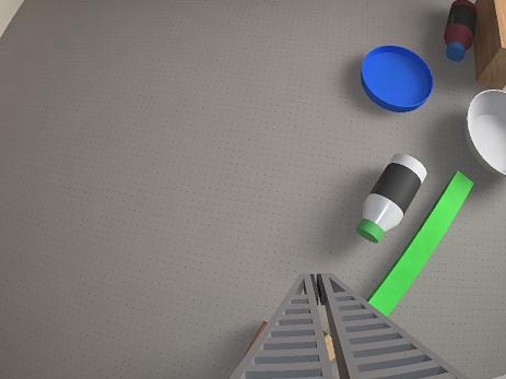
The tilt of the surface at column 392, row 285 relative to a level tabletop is 0 deg.
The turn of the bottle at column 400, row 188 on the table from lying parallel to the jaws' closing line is 52 deg.
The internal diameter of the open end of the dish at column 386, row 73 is 10.3 centimetres.
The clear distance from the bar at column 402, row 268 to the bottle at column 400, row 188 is 2.8 centimetres.
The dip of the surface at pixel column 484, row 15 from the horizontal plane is 90 deg.
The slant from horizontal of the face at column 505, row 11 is 0 deg.
